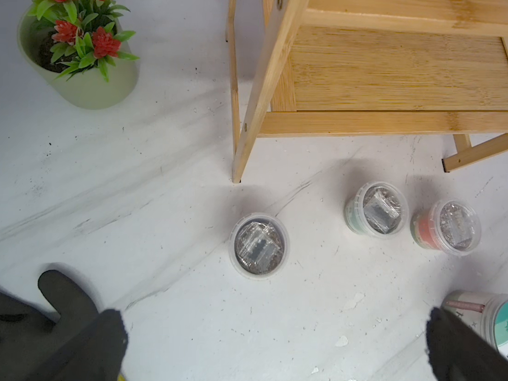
How do I reposition the tool tip sideways and up or down so it's aimed at the potted red plant @ (x=70, y=36)?
(A) 21.0cm to the right; 4.5cm down
(B) 21.0cm to the right; 4.5cm up
(C) 21.0cm to the left; 4.5cm up
(D) 21.0cm to the left; 4.5cm down

C

how far to strafe and how far to raise or lower to aim at the black glove @ (x=0, y=338)
(A) 28.0cm to the right; 20.9cm down
(B) 28.0cm to the left; 20.9cm down
(C) 28.0cm to the left; 20.9cm up
(D) 28.0cm to the right; 20.9cm up

B

In order to align with the flower-lidded tub @ (x=503, y=317), should the arm translate left or right?
(A) left
(B) right

B

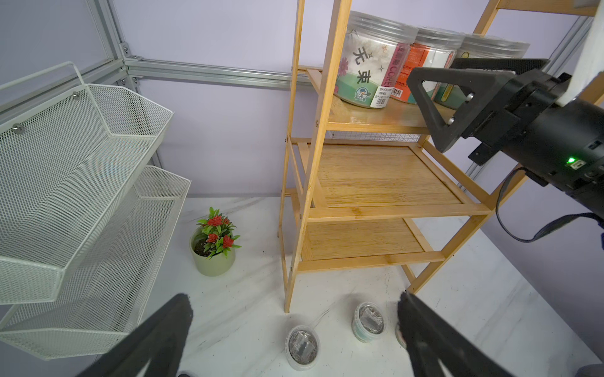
How do I reposition the tool tip sideways and up or down so it's aimed at the white barcode sticker @ (x=382, y=93)?
(A) 9.3cm to the right; 6.8cm down
(B) 9.3cm to the left; 6.8cm down
(C) 9.3cm to the right; 6.8cm up
(D) 9.3cm to the left; 6.8cm up

C

how far to strafe and how far to raise or lower to aim at the jar @ (x=378, y=41)
(A) 7.6cm to the left; 11.1cm down
(B) 7.6cm to the right; 11.1cm down
(C) 7.6cm to the right; 11.1cm up
(D) 7.6cm to the left; 11.1cm up

C

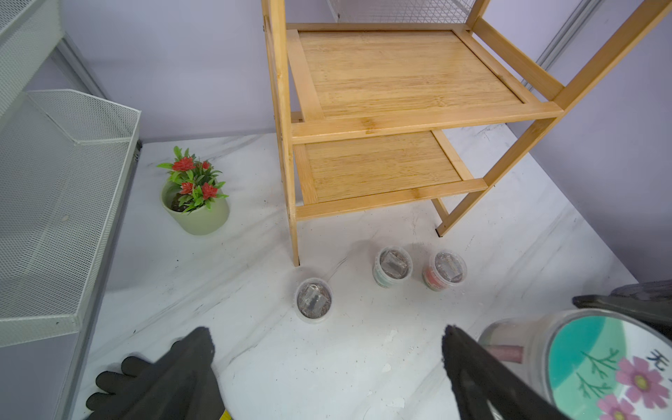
How do I reposition the tool tip sideways and up or down so it's aimed at the lid @ (x=610, y=357)?
(A) 15.4cm to the right; 4.0cm down
(B) 15.4cm to the left; 4.0cm down
(C) 15.4cm to the right; 4.0cm up
(D) 15.4cm to the left; 4.0cm up

A

